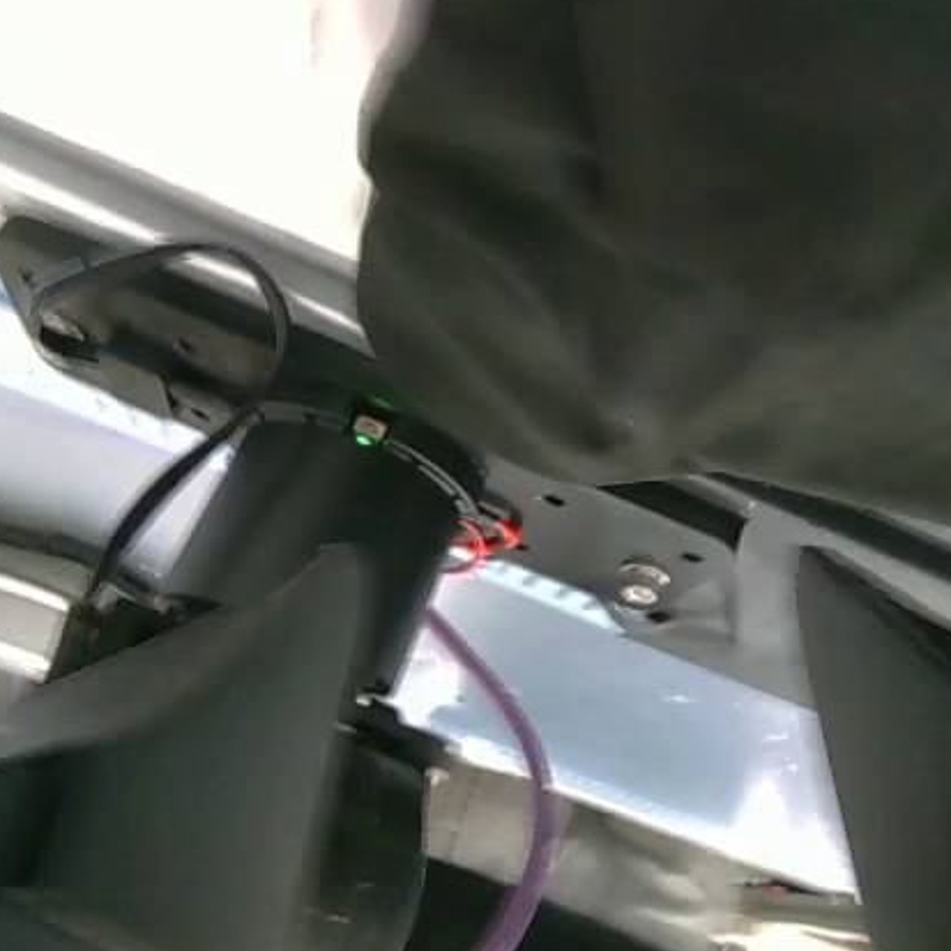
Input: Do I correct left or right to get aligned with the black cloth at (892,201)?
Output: right
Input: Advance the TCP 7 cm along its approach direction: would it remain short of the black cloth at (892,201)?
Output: no
